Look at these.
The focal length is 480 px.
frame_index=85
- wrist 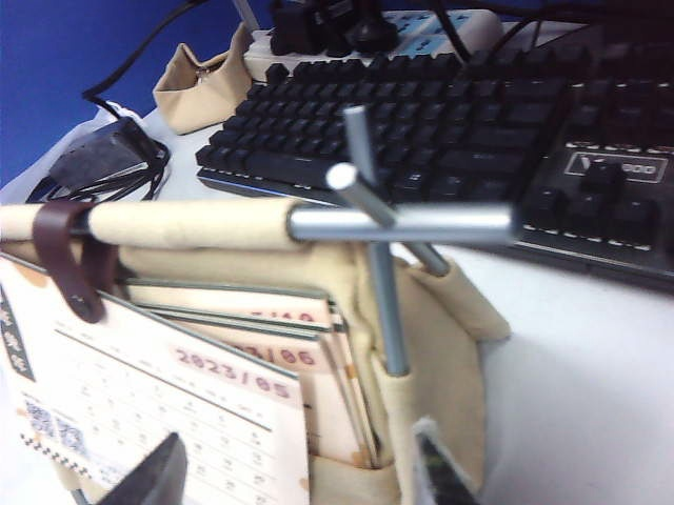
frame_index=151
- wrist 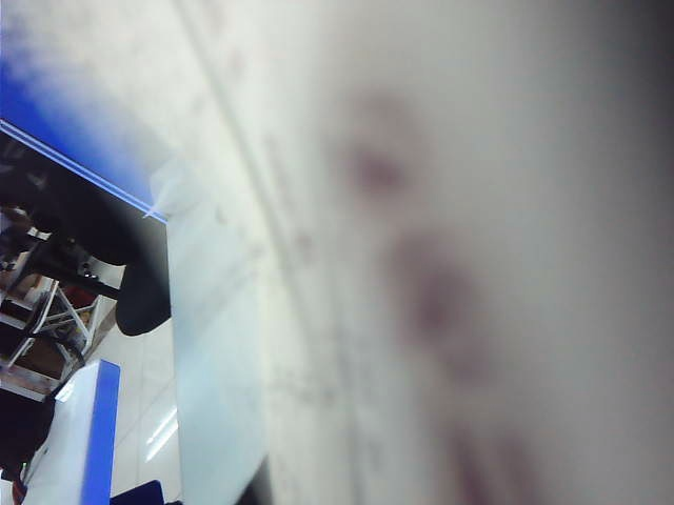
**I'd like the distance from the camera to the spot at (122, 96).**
approximately 16.9 in

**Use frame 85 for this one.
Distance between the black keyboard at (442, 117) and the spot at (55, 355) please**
approximately 9.6 in

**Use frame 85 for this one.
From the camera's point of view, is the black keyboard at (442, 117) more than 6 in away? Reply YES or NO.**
YES

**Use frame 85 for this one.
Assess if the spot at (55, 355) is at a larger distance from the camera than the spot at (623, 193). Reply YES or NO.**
NO

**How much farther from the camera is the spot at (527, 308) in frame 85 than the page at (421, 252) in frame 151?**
1.9 in

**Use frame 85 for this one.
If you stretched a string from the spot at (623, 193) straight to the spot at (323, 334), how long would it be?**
approximately 7.1 in

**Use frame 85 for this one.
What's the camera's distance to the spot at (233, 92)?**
approximately 19.4 in

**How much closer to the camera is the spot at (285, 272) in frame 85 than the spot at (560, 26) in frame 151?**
2.7 in

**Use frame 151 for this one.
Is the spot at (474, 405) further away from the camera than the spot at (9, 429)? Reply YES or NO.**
NO

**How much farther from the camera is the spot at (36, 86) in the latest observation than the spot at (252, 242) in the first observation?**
11.6 in

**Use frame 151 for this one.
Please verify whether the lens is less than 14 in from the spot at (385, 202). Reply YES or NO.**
YES

